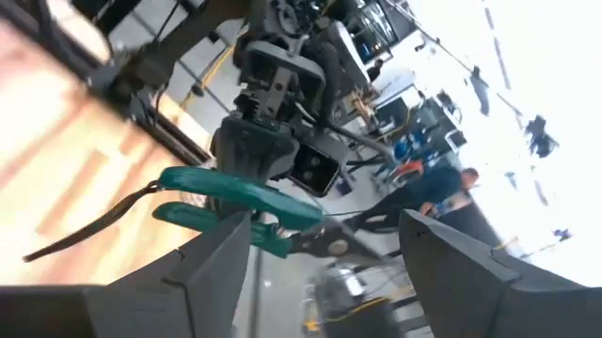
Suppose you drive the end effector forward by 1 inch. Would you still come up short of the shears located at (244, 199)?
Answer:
yes
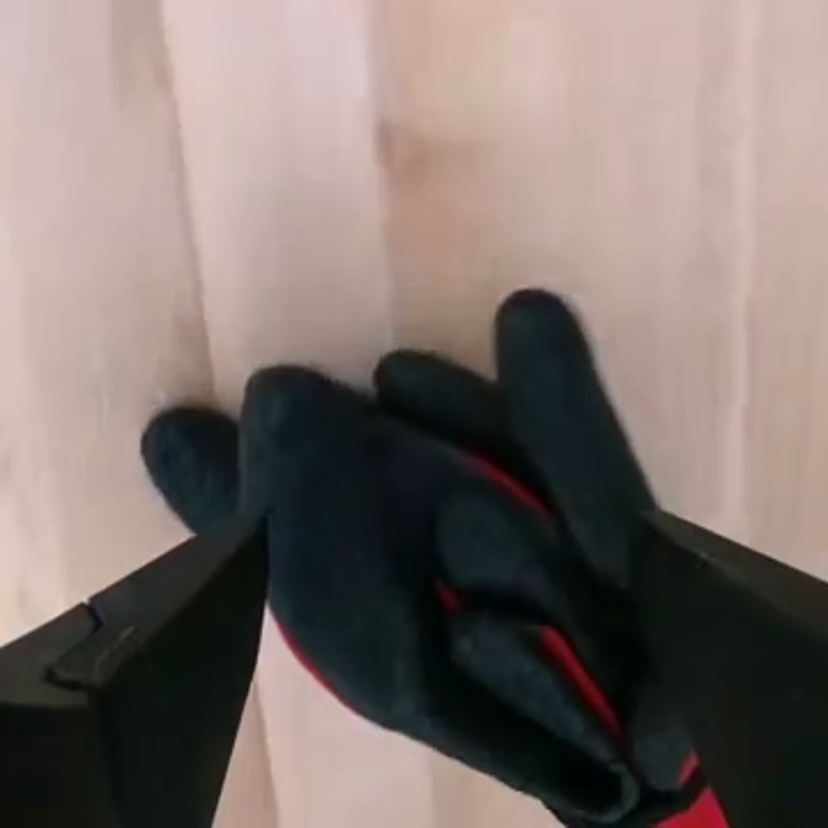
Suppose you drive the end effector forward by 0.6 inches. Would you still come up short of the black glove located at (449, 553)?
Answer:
yes
